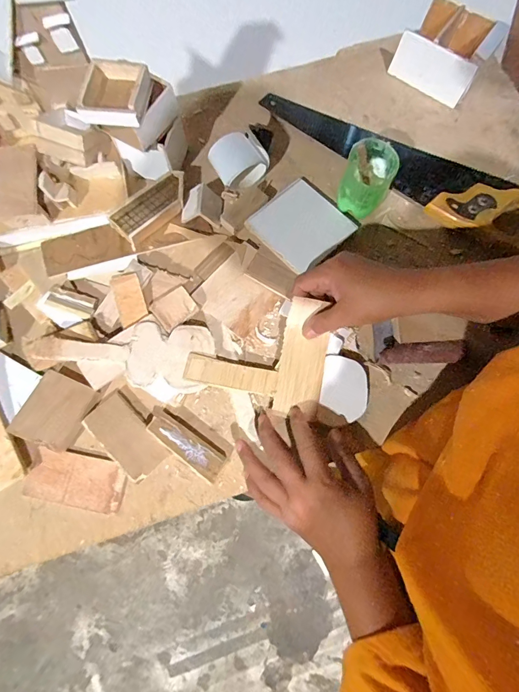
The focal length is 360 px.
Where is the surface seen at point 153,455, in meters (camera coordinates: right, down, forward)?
(-0.113, 0.117, 0.380)

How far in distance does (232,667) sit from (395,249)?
4.130 ft

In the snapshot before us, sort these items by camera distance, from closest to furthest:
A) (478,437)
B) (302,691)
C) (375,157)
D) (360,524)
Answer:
(478,437)
(360,524)
(375,157)
(302,691)

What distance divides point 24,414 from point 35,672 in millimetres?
1182

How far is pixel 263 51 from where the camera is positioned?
86.1 cm

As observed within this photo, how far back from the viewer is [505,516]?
220mm

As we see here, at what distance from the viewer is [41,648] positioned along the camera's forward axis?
1.058 meters

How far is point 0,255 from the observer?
1.463 ft

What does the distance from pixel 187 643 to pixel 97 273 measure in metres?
1.169

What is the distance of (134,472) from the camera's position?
1.212 ft

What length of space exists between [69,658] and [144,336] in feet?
4.011

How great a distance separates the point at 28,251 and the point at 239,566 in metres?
1.056

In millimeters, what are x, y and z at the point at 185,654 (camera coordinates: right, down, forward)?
(-220, 918, 1059)

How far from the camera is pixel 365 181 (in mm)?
426

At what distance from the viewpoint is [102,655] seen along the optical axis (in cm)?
106.0

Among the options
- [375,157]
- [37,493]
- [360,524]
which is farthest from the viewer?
[375,157]

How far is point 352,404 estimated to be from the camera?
1.294 ft

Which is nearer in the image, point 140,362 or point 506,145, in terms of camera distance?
point 140,362

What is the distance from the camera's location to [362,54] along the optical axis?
54.7 centimetres

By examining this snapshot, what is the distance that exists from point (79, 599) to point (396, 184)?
1.370m

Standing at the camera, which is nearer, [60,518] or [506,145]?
[60,518]

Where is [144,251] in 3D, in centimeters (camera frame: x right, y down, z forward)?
(-14.1, -11.6, 43.7)

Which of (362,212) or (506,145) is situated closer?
(362,212)
